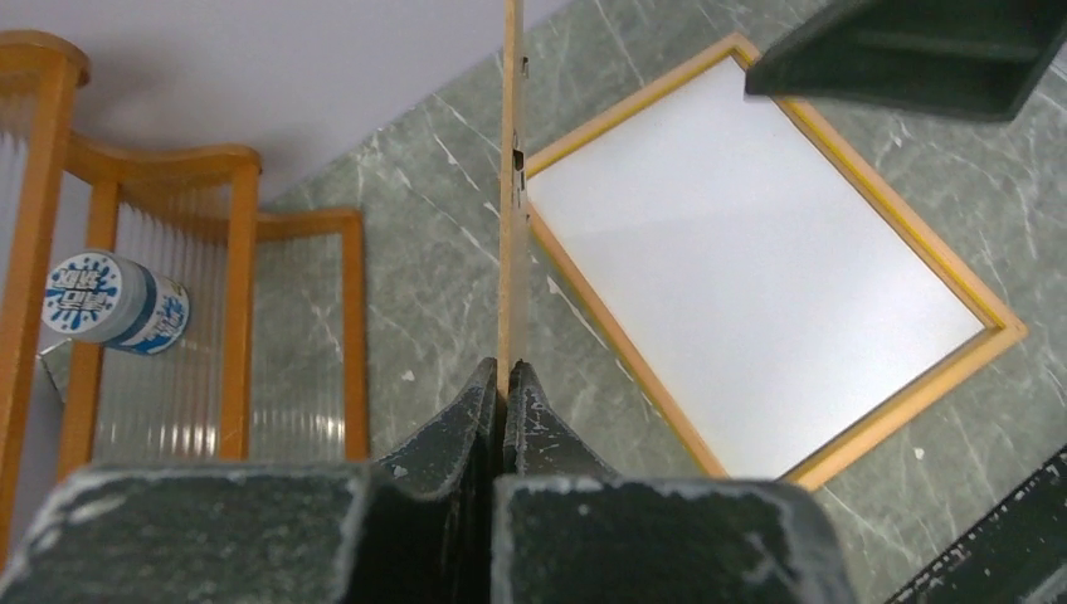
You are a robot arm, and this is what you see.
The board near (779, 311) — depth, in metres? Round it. 0.55 metres, roughly.
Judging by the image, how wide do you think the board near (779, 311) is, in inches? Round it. Somewhere near 13 inches.
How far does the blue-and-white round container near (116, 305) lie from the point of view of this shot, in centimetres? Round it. About 37 centimetres from the camera.
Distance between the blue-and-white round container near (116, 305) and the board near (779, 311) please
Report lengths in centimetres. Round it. Looks like 57 centimetres.
